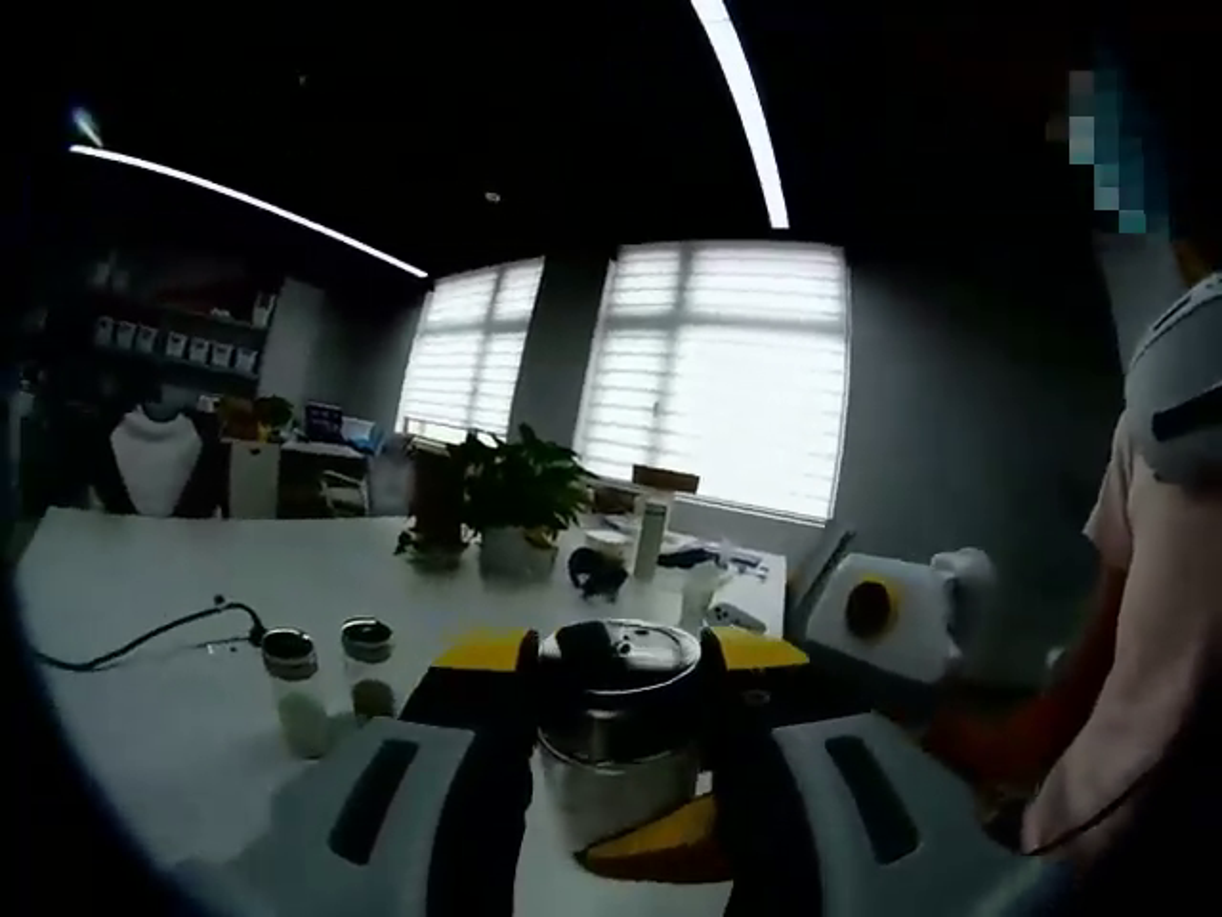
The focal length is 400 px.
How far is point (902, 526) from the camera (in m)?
1.746
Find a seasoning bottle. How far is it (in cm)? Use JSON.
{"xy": [367, 640], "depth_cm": 28.8}
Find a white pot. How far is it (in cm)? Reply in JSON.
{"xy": [506, 554], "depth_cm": 90.6}
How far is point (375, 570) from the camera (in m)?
0.716
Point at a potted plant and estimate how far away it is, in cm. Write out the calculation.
Location: (524, 486)
Edges: (515, 442), (542, 577)
Apparent size = √((542 - 515)² + (577 - 442)²) = 138 px
Actual size ≈ 33.4 cm
Distance from the camera = focal length × actual size / apparent size = 400 × 33.4 / 138 = 96.8 cm
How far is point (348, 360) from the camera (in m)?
4.225
